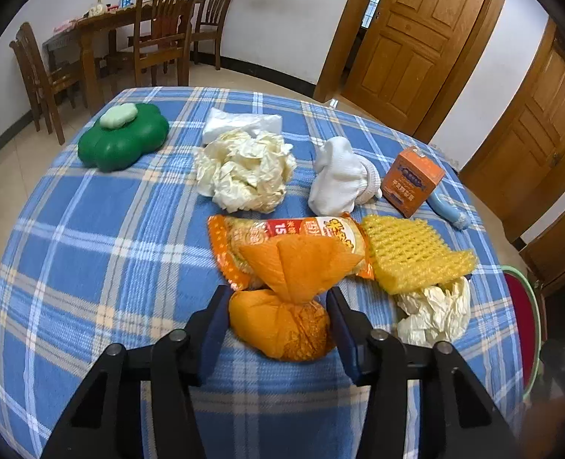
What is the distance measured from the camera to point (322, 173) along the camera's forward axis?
151mm

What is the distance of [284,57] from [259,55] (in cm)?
24.1

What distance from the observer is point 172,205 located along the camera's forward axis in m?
0.152

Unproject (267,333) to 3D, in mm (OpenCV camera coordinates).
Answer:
(-7, 48, 98)

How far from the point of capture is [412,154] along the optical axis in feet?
0.595

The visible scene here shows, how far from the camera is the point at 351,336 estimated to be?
0.250 feet

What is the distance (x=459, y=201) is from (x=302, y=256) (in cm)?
29.9

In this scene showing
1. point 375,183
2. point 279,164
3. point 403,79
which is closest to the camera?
point 279,164

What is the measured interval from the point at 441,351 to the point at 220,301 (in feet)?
0.315

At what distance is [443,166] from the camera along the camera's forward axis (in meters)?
0.311

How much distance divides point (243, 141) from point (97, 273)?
13.3 cm

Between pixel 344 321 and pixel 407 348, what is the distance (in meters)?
0.029

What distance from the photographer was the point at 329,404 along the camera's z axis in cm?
10.0

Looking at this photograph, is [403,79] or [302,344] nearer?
[302,344]

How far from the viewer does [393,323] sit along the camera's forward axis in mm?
136

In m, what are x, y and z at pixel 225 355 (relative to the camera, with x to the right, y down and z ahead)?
(-0.031, 0.067, 0.107)

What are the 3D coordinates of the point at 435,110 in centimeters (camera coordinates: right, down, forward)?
(112.8, -88.2, 124.2)

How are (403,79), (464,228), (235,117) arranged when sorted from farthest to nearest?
(403,79), (464,228), (235,117)

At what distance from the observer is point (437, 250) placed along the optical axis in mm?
154

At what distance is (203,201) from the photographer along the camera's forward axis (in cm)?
16.0

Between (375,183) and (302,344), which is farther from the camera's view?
(375,183)

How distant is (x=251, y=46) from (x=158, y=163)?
2.056 metres

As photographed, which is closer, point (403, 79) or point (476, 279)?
point (476, 279)
